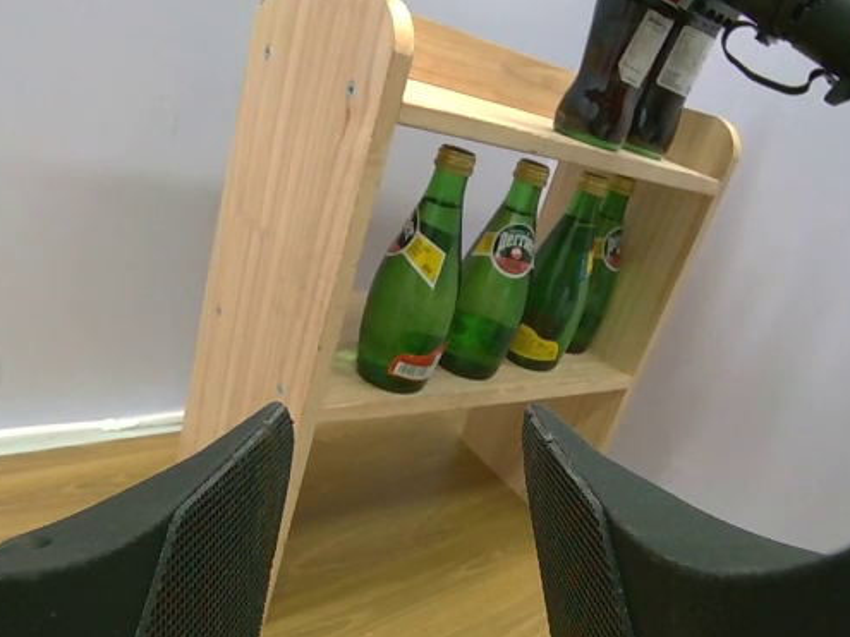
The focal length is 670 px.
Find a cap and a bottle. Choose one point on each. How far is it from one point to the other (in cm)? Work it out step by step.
Cap: pixel (455, 160), depth: about 46.8 cm
Bottle: pixel (414, 289), depth: about 48.7 cm
Difference across the image: about 9.3 cm
Depth difference = 48.7 - 46.8 = 1.9 cm
Distance = sqrt(difference across the image^2 + depth difference^2) = sqrt(9.3^2 + 1.9^2) = 9.5 cm
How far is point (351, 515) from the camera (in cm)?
71.2
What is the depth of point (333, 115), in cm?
42.6
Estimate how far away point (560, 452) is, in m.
0.111
